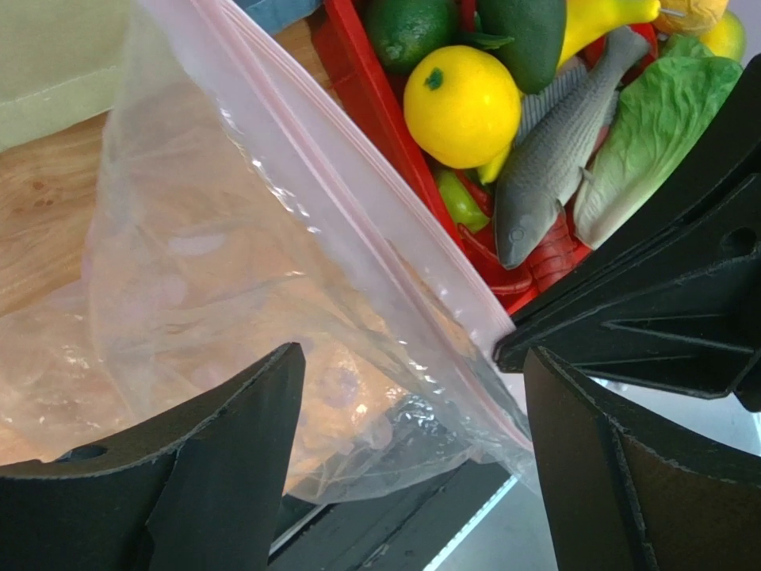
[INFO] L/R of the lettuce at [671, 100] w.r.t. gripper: right
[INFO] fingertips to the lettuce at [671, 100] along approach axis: 0.27 m
